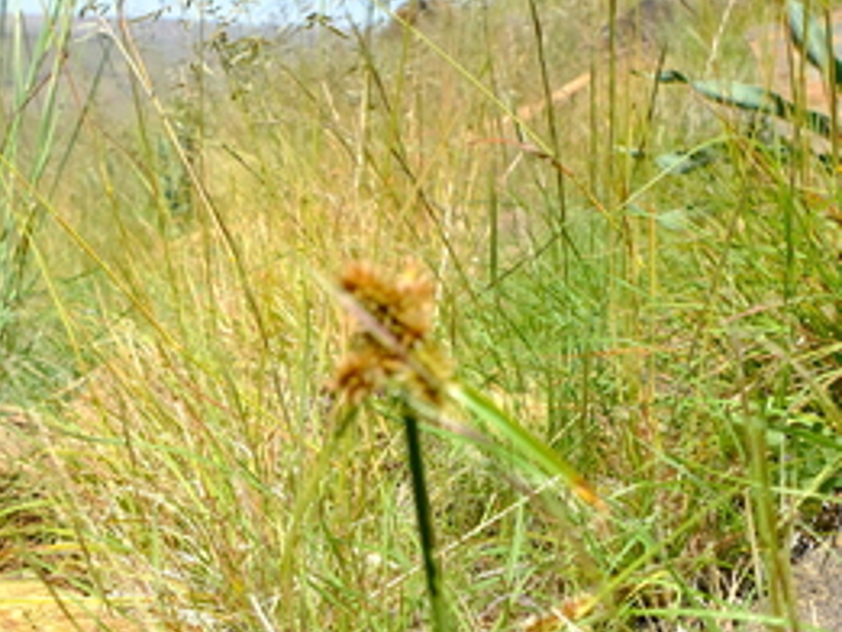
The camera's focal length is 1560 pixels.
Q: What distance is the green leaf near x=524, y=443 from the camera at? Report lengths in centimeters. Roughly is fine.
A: 32
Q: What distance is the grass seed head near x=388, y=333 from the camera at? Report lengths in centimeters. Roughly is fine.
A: 31
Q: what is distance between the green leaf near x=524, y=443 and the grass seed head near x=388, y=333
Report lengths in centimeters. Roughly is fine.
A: 4
